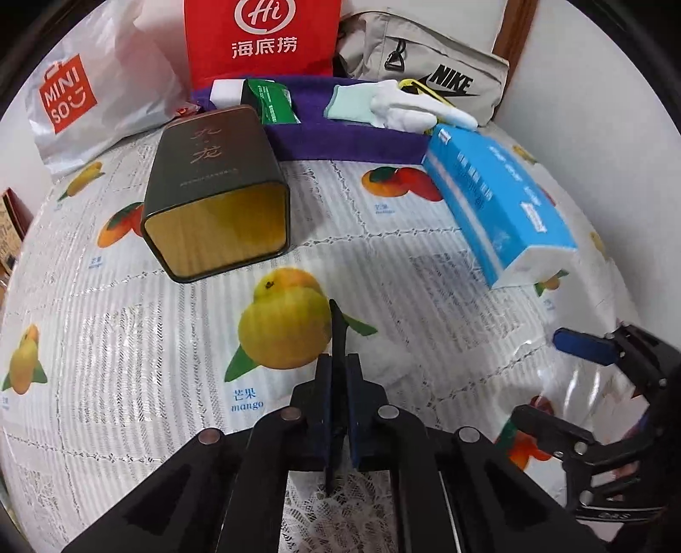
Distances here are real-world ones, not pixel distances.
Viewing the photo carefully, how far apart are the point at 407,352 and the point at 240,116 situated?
19.5 centimetres

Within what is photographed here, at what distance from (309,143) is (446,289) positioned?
0.172 metres

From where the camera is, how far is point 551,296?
18.3 cm

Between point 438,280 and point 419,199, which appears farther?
point 419,199

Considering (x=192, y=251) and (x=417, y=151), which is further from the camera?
(x=417, y=151)

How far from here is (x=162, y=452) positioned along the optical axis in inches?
3.83

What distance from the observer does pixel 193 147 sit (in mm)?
122

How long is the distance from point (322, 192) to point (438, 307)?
0.128 m

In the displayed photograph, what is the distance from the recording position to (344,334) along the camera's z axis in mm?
140

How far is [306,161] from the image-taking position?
0.730 feet

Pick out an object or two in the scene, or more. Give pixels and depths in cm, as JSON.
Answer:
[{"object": "green packet", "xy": [268, 100], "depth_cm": 23.0}, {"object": "white glove", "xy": [399, 106], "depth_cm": 21.0}]

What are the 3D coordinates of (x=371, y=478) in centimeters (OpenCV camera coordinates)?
(1.8, 9.2, 10.8)

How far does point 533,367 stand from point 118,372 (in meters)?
0.280

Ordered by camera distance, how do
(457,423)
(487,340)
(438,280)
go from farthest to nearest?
(438,280)
(487,340)
(457,423)

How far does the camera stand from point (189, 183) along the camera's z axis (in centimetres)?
10.7

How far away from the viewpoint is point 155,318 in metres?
0.135

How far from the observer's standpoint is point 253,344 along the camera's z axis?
0.136m

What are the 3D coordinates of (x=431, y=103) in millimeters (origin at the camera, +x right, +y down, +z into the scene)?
(92, -188, 191)
